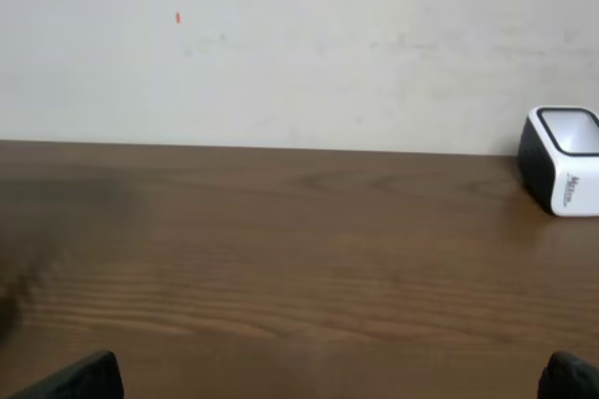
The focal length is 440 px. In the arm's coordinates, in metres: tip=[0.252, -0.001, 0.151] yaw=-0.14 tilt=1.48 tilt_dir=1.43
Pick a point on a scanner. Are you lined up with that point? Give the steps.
Scanner: at (576, 179)
Going straight down, the gripper lands: below the image
Gap right in the image ~ 0.254 m
Gap up in the image ~ 0.338 m
Image right, in the arm's axes = (cos(yaw), sin(yaw)) = (cos(-0.14), sin(-0.14)) = (0.990, -0.140)
Image up, in the arm's axes = (-sin(yaw), cos(yaw)) = (0.140, 0.990)
Move = gap right * image right + gap up * image up = 0.254 * (0.990, -0.140) + 0.338 * (0.140, 0.990) = (0.299, 0.299) m
New position = tip + move = (0.252, -0.001) + (0.299, 0.299) = (0.551, 0.298) m
Distance to move = sqrt(0.299**2 + 0.299**2) = 0.423 m
Lined up (within 0.02 m)? 0.423 >= 0.02, so no
